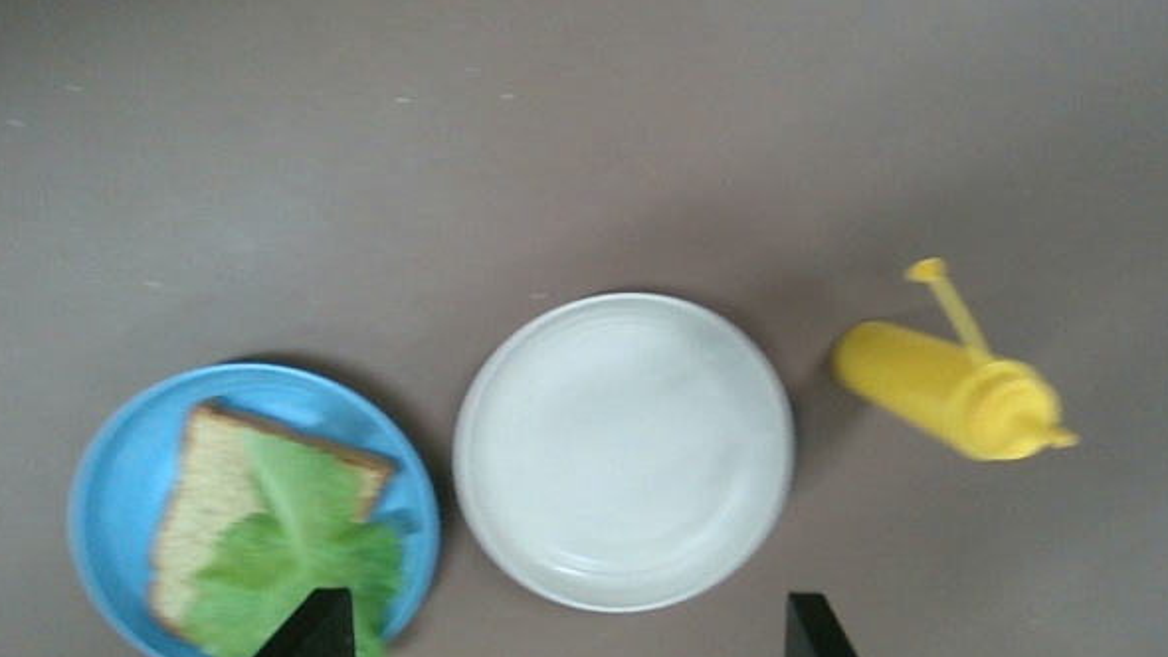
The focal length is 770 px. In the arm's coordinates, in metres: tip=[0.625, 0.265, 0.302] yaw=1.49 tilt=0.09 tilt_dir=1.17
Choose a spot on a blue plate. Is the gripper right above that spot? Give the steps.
Blue plate: pixel (123, 481)
Spot straight below the gripper: (563, 364)
Error right in the picture: about -0.258 m
Error up in the picture: about -0.062 m
Picture right, in the arm's axes = (cos(yaw), sin(yaw)) = (cos(1.49), sin(1.49)) = (0.081, 0.997)
Picture up, in the arm's axes = (-sin(yaw), cos(yaw)) = (-0.997, 0.081)
Move = error right * picture right + error up * picture up = -0.258 * (0.081, 0.997) + (-0.062) * (-0.997, 0.081) = (0.041, -0.262) m
New position = tip + move = (0.625, 0.265) + (0.041, -0.262) = (0.666, 0.003) m
Length of the move = sqrt(0.041^2 + (-0.262)^2) = 0.265 m
Lined up (within 0.02 m)? 0.265 >= 0.02, so no
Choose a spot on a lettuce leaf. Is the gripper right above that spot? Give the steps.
Lettuce leaf: pixel (295, 549)
Spot straight below the gripper: (563, 364)
Error right in the picture: about -0.152 m
Error up in the picture: about -0.095 m
Picture right, in the arm's axes = (cos(yaw), sin(yaw)) = (cos(1.49), sin(1.49)) = (0.081, 0.997)
Picture up, in the arm's axes = (-sin(yaw), cos(yaw)) = (-0.997, 0.081)
Move = error right * picture right + error up * picture up = -0.152 * (0.081, 0.997) + (-0.095) * (-0.997, 0.081) = (0.082, -0.159) m
New position = tip + move = (0.625, 0.265) + (0.082, -0.159) = (0.707, 0.106) m
Length of the move = sqrt(0.082^2 + (-0.159)^2) = 0.179 m
Lined up (within 0.02 m)? 0.179 >= 0.02, so no
